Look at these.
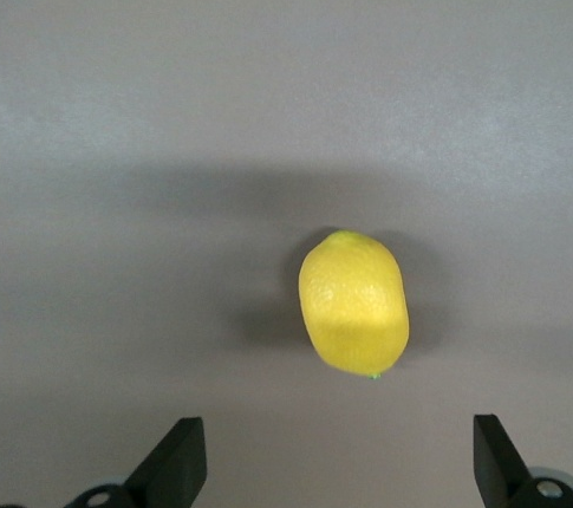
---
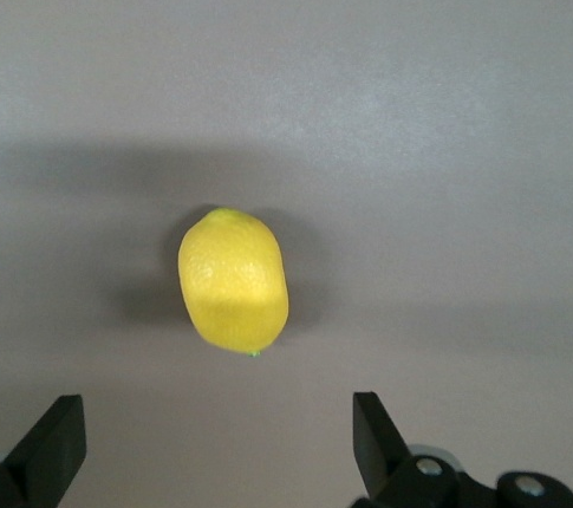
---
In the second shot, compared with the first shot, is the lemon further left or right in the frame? left
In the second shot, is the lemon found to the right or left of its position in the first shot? left
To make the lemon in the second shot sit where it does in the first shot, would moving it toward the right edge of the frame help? yes
